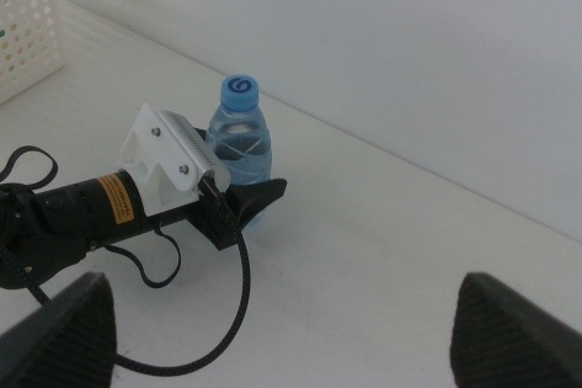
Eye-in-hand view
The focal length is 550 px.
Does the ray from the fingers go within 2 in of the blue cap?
Yes

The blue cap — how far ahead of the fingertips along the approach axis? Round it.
Approx. 13 in

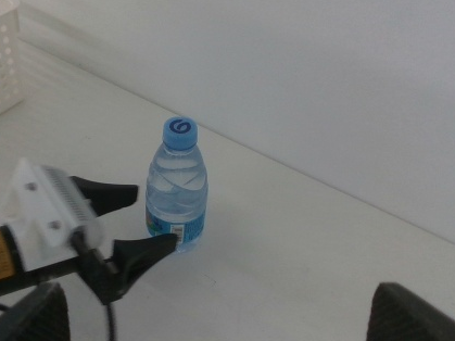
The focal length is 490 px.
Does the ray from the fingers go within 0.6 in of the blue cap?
No

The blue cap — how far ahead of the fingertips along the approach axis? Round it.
Approx. 13 in

